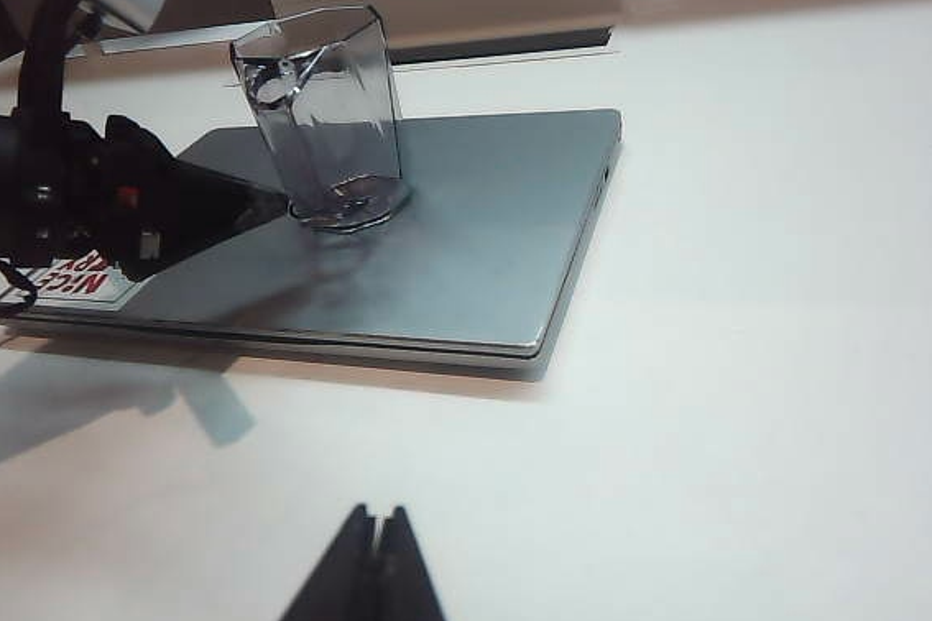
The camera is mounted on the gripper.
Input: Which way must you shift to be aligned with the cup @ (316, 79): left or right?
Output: Left
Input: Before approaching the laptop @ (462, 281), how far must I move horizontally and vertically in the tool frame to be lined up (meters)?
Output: 0.009 m to the right, then 0.116 m down
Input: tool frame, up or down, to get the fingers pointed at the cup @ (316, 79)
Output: Down
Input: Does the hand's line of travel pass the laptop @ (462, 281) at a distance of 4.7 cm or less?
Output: Nope
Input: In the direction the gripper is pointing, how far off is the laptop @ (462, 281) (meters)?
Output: 0.228 m
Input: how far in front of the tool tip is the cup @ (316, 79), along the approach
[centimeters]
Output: 27.6 cm
